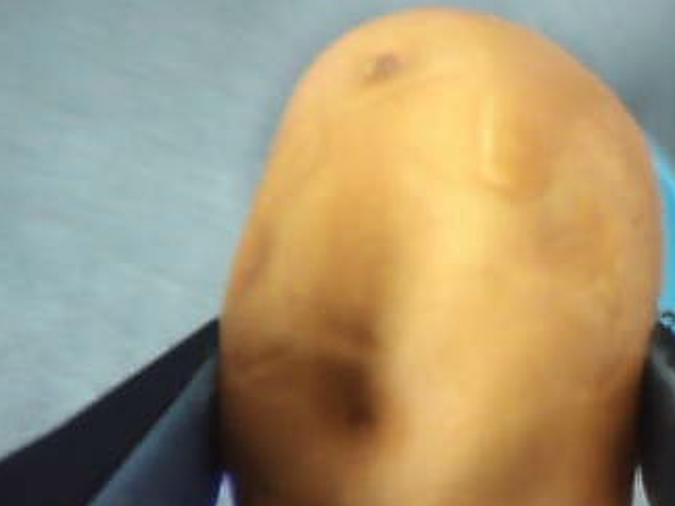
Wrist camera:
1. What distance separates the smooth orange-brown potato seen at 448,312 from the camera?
Around 9.6 centimetres
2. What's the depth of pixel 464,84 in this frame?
Around 10.5 centimetres
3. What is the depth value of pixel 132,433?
Around 9.9 centimetres
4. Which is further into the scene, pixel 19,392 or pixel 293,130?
Pixel 19,392
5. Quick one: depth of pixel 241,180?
Around 32.7 centimetres
